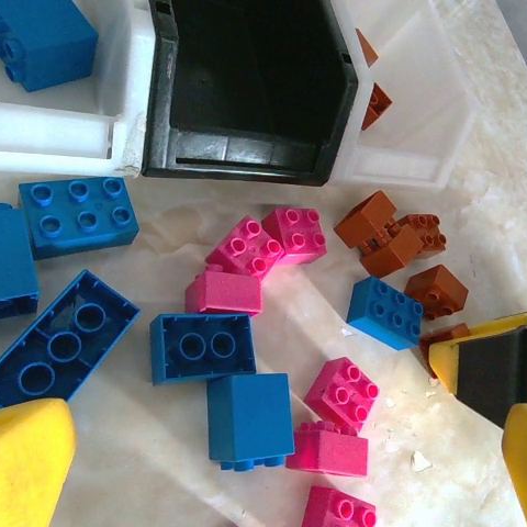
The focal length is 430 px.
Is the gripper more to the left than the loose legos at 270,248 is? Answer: no
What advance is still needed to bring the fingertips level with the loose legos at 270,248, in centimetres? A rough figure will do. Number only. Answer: 17
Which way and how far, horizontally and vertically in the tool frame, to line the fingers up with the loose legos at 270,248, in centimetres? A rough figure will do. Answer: left by 1, down by 3
